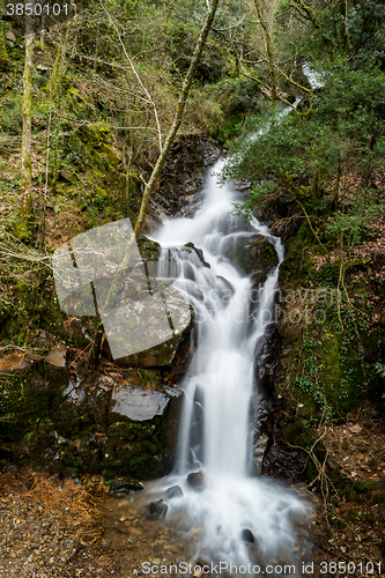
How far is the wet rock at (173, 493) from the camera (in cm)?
542.4
